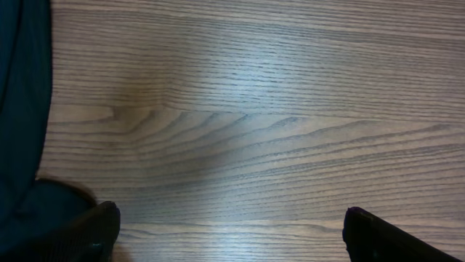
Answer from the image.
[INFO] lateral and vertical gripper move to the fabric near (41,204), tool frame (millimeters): left by 185, down by 90
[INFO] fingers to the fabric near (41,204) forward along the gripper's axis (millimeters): 100
